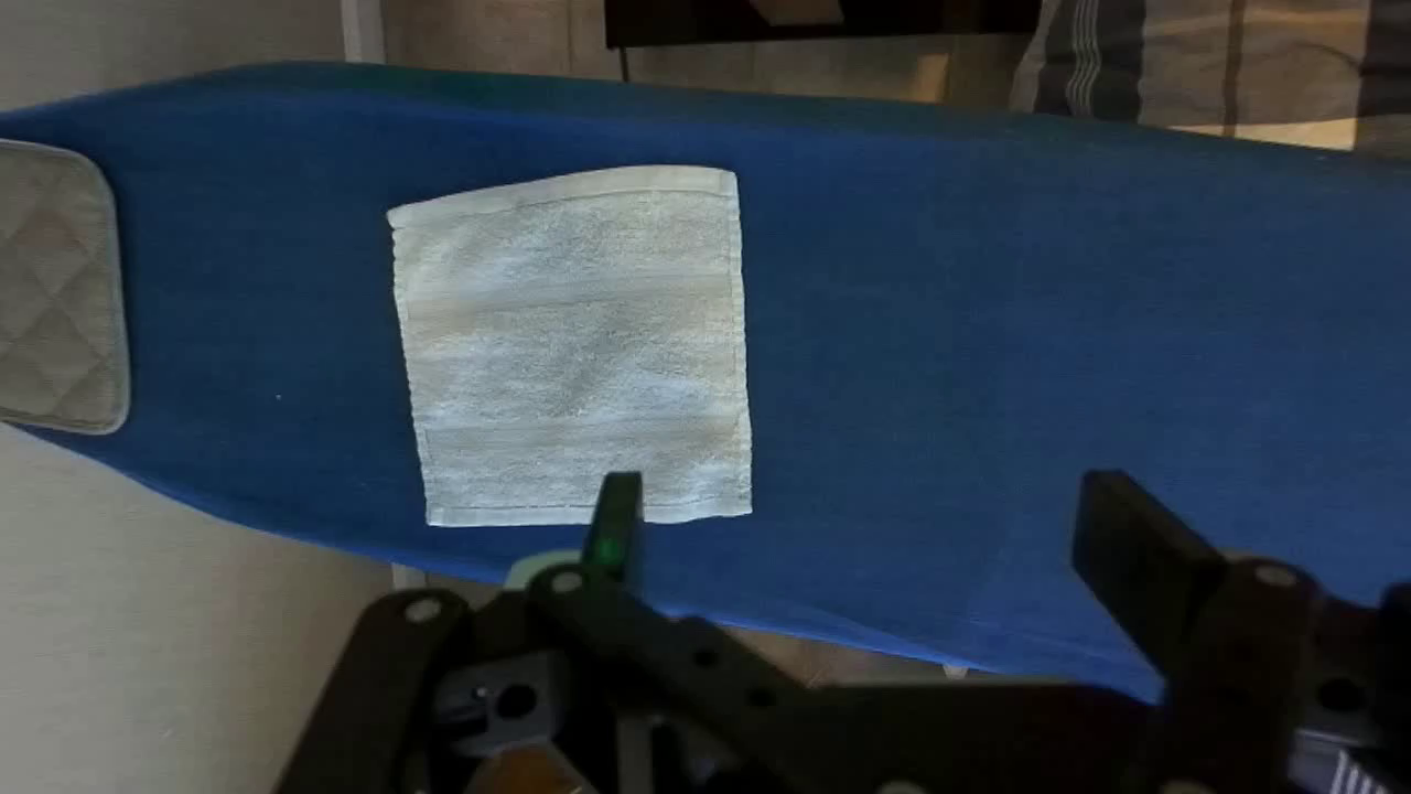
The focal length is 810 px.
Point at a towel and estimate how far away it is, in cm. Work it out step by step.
Pixel: (570, 290)
Edge pixels: (560, 176), (585, 522)
Size in pixels = √((585 - 560)² + (522 - 176)²) = 347 px
True size ≈ 23.2 cm
Distance from the camera = focal length · true size / size in pixels = 810 · 23.2 / 347 = 54.2 cm
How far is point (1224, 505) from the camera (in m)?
0.473
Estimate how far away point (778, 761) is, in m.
0.074
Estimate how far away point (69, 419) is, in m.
0.622
